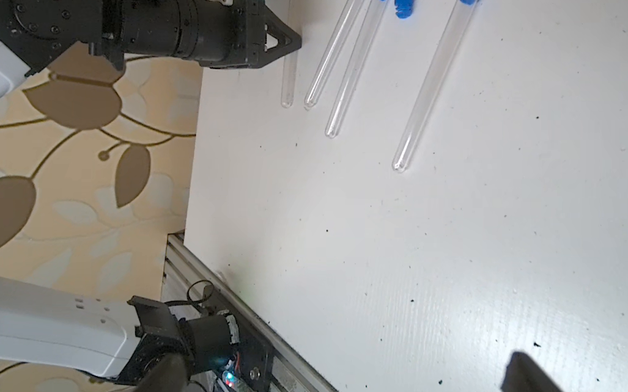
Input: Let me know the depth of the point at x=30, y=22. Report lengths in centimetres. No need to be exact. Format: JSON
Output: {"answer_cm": 32}
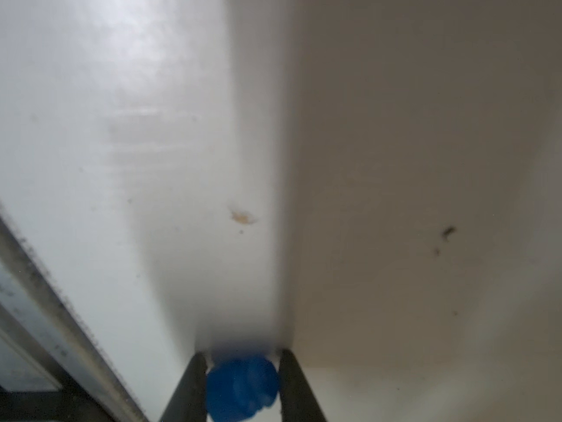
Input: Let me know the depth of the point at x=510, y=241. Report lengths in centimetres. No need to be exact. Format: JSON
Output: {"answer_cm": 8}
